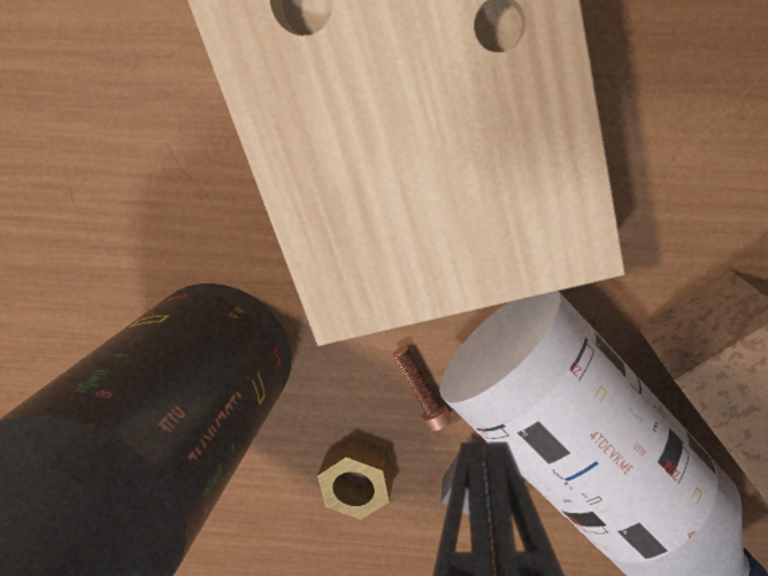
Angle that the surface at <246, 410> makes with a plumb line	0°
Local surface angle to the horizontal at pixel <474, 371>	90°
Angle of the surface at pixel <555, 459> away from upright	76°
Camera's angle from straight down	21°
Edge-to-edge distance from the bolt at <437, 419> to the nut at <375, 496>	2.8 cm
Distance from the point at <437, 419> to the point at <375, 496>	5.1 cm
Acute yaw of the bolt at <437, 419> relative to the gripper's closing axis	65°
